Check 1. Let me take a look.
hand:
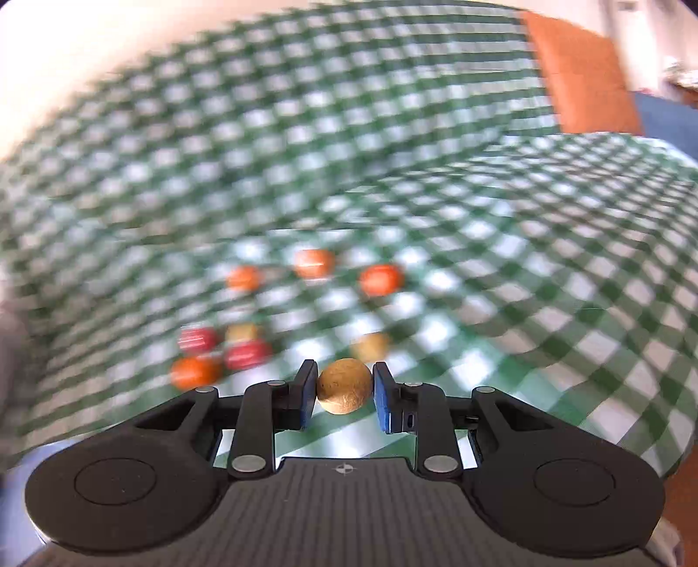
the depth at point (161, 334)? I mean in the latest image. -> Approximately 396 millimetres.
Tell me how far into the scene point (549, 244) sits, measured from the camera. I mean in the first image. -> Roughly 352 millimetres.
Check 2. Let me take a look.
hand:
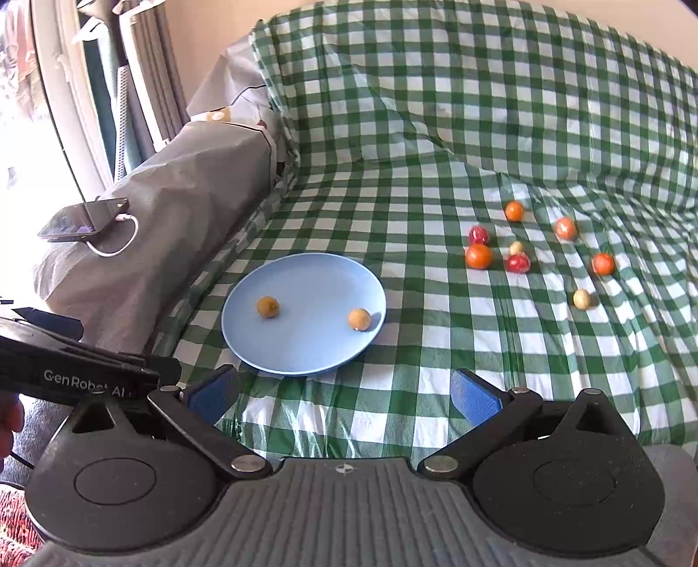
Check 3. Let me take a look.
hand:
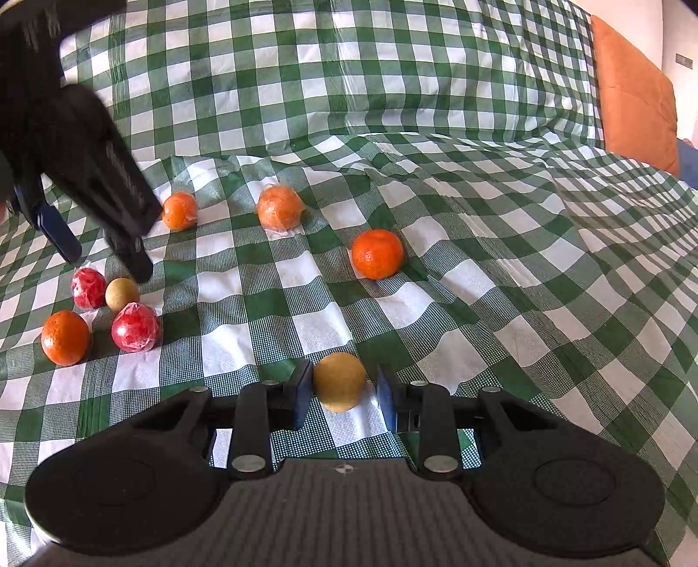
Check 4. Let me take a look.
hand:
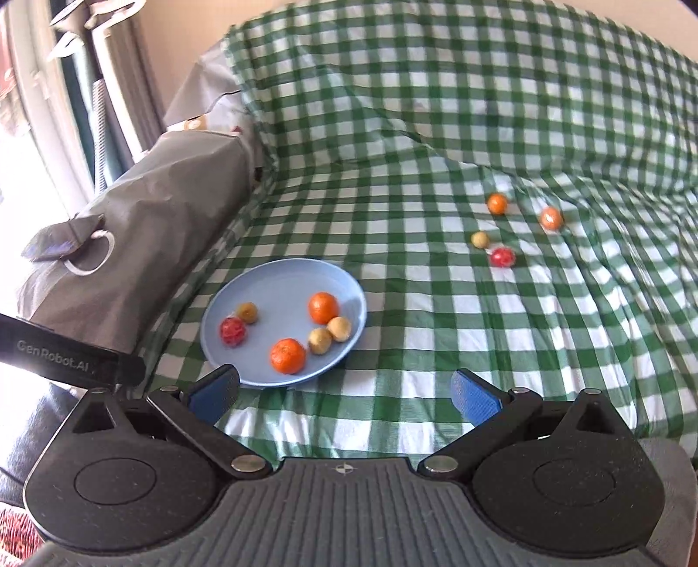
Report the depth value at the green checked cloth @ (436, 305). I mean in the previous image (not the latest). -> Close to 184 millimetres.
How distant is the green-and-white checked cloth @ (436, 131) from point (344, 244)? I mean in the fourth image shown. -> My estimate is 337 millimetres.
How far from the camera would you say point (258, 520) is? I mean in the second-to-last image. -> The depth is 41 millimetres.
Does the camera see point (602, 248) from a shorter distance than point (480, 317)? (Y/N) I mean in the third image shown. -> N
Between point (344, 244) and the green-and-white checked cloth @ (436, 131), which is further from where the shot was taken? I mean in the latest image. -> I'd go with the green-and-white checked cloth @ (436, 131).
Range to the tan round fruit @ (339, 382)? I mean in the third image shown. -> I'd say 121 millimetres.
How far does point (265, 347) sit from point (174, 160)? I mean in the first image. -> About 395 millimetres apart.
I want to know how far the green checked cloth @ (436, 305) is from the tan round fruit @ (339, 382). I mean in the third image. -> My estimate is 88 millimetres.
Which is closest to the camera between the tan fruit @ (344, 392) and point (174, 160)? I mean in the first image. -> the tan fruit @ (344, 392)
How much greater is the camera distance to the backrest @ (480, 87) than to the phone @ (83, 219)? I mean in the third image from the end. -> About 221 millimetres.
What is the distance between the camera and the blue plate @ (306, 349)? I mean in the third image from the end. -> Roughly 362 millimetres.
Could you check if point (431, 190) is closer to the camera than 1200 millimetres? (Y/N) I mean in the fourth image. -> Y
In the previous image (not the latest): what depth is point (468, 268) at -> About 209 millimetres from the camera.
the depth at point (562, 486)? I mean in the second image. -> That's 42 millimetres.
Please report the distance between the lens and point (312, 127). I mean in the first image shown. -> About 541 millimetres from the camera.
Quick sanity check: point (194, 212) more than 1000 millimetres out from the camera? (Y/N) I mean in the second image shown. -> N
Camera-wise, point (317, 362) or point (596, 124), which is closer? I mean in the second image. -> The nearer one is point (317, 362).
